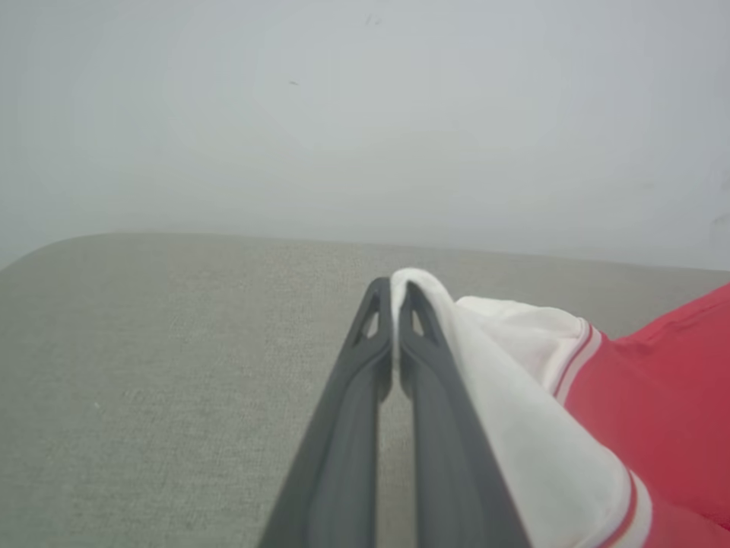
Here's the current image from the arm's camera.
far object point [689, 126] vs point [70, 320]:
Point [689, 126].
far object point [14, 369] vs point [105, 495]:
Point [14, 369].
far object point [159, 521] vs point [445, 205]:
Point [445, 205].
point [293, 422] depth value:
25.4 centimeters.
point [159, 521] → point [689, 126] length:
85.8 centimeters.
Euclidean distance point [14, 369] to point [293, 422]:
21.0 centimeters.
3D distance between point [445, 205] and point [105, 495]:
57.1 centimeters.
